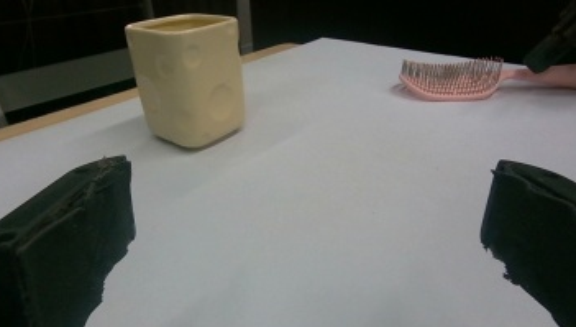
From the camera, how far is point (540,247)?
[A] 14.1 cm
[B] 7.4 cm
[B] 7.4 cm
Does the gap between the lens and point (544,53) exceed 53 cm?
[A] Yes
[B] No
[B] No
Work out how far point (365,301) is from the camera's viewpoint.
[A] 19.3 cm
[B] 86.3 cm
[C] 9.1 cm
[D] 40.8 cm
[A] 19.3 cm
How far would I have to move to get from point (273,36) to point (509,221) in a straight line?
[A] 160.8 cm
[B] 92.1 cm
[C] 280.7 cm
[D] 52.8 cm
[A] 160.8 cm
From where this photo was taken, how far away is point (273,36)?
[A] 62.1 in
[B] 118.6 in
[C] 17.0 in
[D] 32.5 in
[A] 62.1 in
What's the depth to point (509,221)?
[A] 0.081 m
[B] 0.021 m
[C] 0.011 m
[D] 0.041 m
[A] 0.081 m
